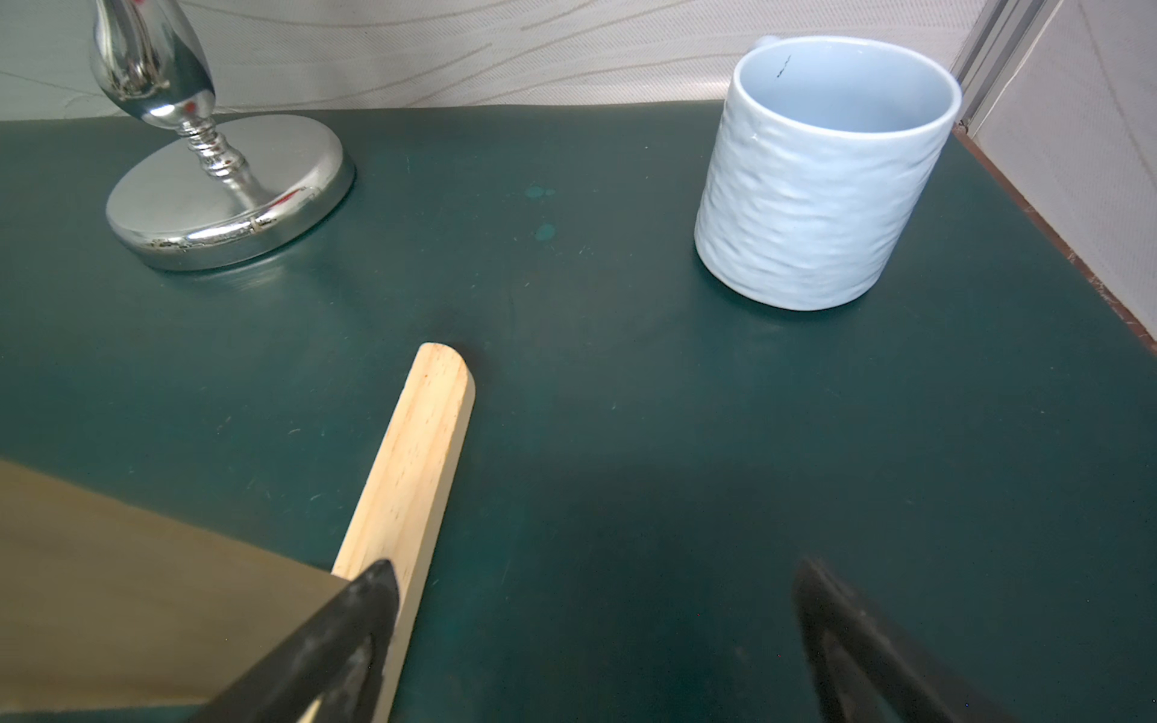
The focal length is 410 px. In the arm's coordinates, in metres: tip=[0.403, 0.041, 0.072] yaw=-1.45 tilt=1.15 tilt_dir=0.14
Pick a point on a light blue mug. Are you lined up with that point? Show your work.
Light blue mug: pixel (820, 181)
Going straight down, the gripper lands at: (601, 629)
Error right in the image ≈ 0.096 m
Error up in the image ≈ 0.144 m
Image right, in the arm's axes = (cos(yaw), sin(yaw)) = (cos(-1.45), sin(-1.45)) = (0.121, -0.993)
Image up, in the arm's axes = (-sin(yaw), cos(yaw)) = (0.993, 0.121)
Move = error right × image right + error up × image up = 0.096 × (0.121, -0.993) + 0.144 × (0.993, 0.121) = (0.155, -0.078) m
New position = tip + move = (0.403, 0.041) + (0.155, -0.078) = (0.558, -0.037) m
Distance to move = √(0.155² + (-0.078)²) = 0.174 m
Lined up (within 0.02 m)? 0.174 ≥ 0.02, so no
